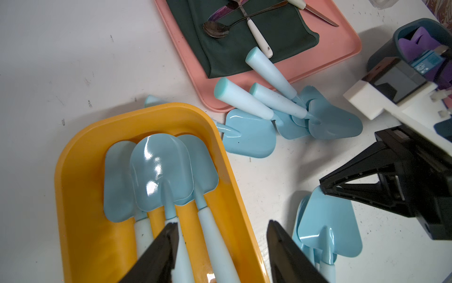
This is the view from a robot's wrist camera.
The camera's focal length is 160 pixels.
Query: what's the side-to-side gap from the fingers to the yellow box at pixel column 73, row 151
a: 15.1cm to the left
b: 15.1cm to the right
Result: a
Query: Along the tool's pointing axis, how far past the tip is the yellow box at pixel column 73, row 151?
a: 13.9cm
b: 7.5cm
c: 25.8cm
Result: b
